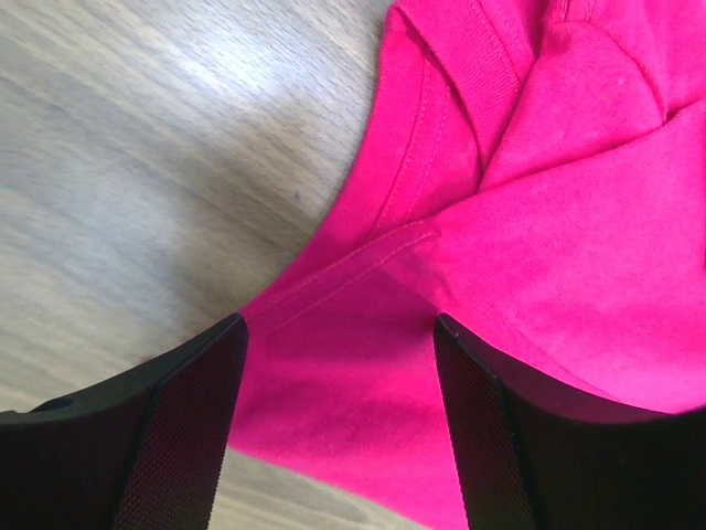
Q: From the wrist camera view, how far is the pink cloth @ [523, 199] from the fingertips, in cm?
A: Approximately 7.7 centimeters.
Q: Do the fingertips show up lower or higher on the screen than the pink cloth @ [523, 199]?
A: Lower.
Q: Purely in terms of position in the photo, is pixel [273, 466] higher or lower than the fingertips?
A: Lower.
